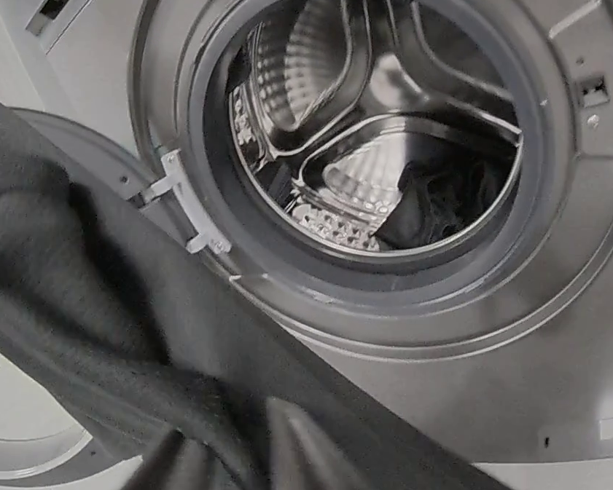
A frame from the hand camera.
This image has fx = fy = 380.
estimated depth of pixel (530, 283) (inches):
12
viewer distance to pixel (538, 86) (inches):
9
estimated 3D distance, pixel (538, 86) to pixel (530, 283) (inches):
7
